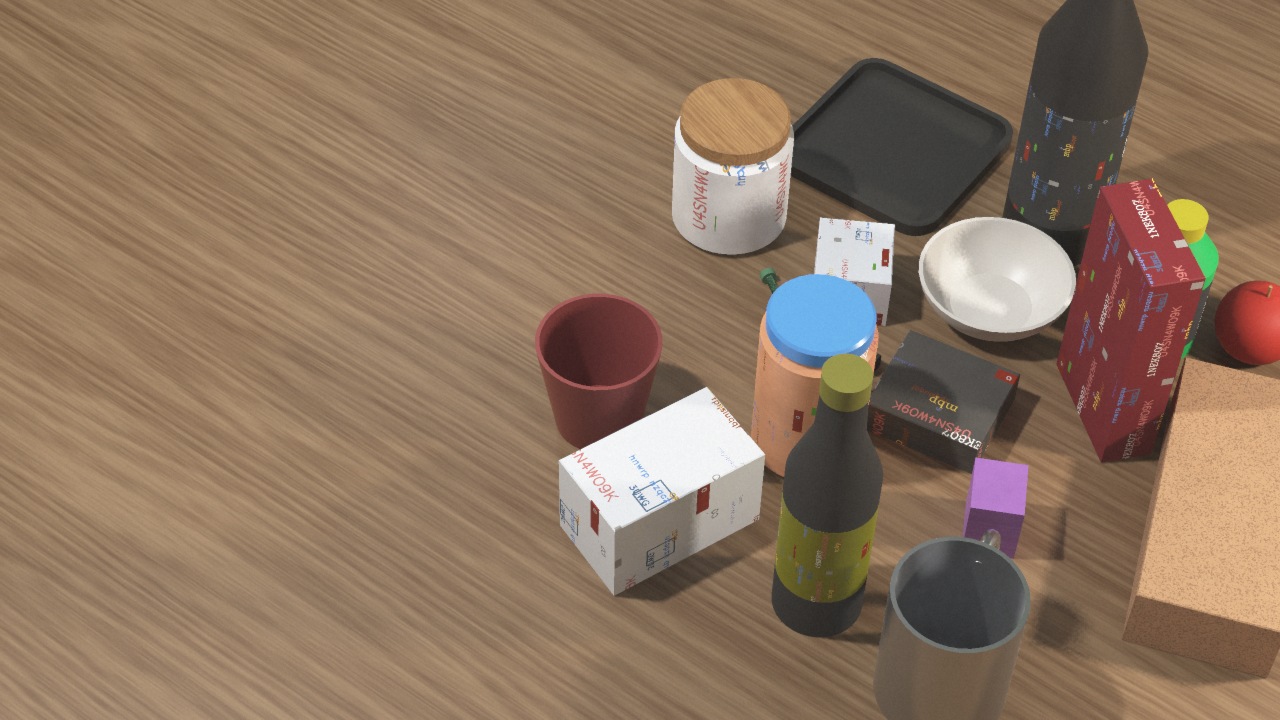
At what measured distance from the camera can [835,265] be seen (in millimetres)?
1592

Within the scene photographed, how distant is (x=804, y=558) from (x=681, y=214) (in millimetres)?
361

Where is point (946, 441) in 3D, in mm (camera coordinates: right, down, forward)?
(209, 56, 1518)

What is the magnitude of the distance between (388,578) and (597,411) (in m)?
0.18

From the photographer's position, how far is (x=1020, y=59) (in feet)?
5.93

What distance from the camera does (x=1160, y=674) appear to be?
1428 mm

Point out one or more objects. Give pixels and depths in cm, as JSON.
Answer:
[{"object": "bowl", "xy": [996, 278], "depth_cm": 164.4}, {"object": "block", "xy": [996, 502], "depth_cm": 145.4}]

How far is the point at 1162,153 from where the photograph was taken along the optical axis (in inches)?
68.42

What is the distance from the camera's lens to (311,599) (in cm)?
145.5

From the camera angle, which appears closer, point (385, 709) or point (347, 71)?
point (385, 709)

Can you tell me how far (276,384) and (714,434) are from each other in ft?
1.08

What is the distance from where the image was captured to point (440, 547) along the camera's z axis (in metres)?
1.48

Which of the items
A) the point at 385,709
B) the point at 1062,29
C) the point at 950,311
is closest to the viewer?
the point at 385,709

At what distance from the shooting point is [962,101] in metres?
1.76

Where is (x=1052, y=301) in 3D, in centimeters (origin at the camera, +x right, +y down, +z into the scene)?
(30.0, -4.3, 161.5)

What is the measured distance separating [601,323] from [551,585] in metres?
0.19

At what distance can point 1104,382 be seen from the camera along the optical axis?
150.6 cm
